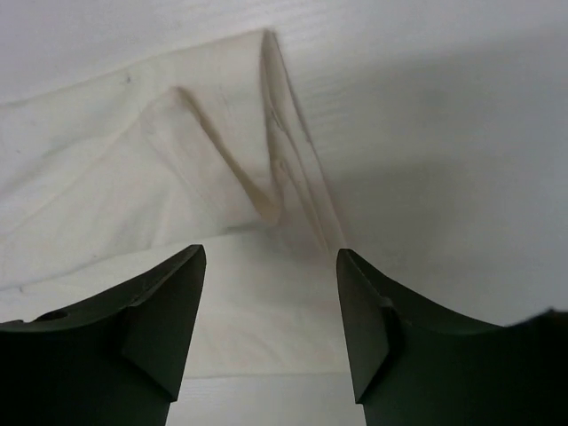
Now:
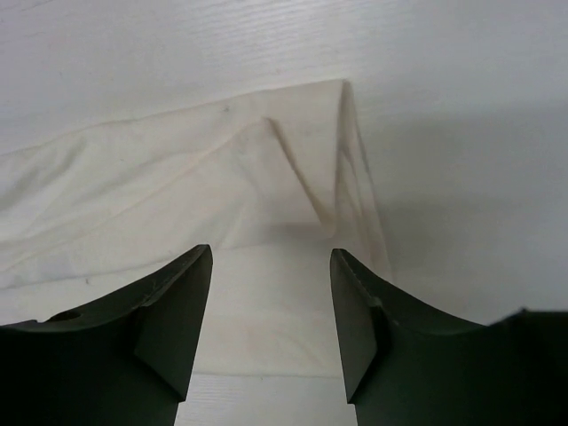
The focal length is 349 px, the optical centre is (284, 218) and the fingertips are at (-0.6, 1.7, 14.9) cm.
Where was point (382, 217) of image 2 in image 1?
[333, 197]
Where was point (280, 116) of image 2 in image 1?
[193, 83]
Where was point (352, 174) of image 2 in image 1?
[291, 147]
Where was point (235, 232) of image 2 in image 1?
[165, 227]
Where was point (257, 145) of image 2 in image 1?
[169, 122]
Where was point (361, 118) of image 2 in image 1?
[293, 76]
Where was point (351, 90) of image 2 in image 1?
[277, 42]
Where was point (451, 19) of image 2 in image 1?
out of view
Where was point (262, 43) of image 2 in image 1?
out of view
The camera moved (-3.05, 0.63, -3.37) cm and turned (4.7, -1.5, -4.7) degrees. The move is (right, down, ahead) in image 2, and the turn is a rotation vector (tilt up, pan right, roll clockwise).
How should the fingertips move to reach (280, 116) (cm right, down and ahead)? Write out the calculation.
Same point in image 1: (193, 83)
Lens distortion: small
Corrected for the turn = (193, 83) rotated by (-4.7, 1.5, 4.7) degrees = (215, 109)
Parallax in x = 215 - 280 = -65 px
Pixels from centre = 215 - 284 = -69 px
Depth = (focal length · move right - pixels from centre · move ahead) / parallax = (349 · (-3.05) - (-69) · (-3.37)) / (-65) = (-1064.45 - 232.53) / (-65) = -1296.98 / (-65) = 20.0 cm
Right of the camera = (x - centre x) · depth / focal length = (280 - 284) · 20.0 / 349 = -0.2 cm
Down from the camera = (y - centre y) · depth / focal length = (116 - 218) · 20.0 / 349 = -5.8 cm
From the fingertips = (right, down, depth) - fingertips = (-0.2, -5.8, 20.0) - (-0.6, 1.7, 14.9) = (0.4, -7.5, 5.1) cm
Would the fingertips close on that exact spot? no
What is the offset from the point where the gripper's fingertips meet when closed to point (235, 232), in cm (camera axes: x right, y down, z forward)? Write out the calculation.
Same point in image 1: (165, 227)
Lens distortion: small
Corrected for the turn = (165, 227) rotated by (-4.7, 1.5, 4.7) degrees = (173, 246)
Parallax in x = 173 - 235 = -62 px
Pixels from centre = 173 - 284 = -111 px
Depth = (focal length · move right - pixels from centre · move ahead) / parallax = (349 · (-3.05) - (-111) · (-3.37)) / (-62) = (-1064.45 - 374.07) / (-62) = -1438.52 / (-62) = 23.2 cm
Right of the camera = (x - centre x) · depth / focal length = (235 - 284) · 23.2 / 349 = -3.3 cm
Down from the camera = (y - centre y) · depth / focal length = (232 - 218) · 23.2 / 349 = 0.9 cm
From the fingertips = (right, down, depth) - fingertips = (-3.3, 0.9, 23.2) - (-0.6, 1.7, 14.9) = (-2.7, -0.8, 8.3) cm
Would the fingertips close on that exact spot? no
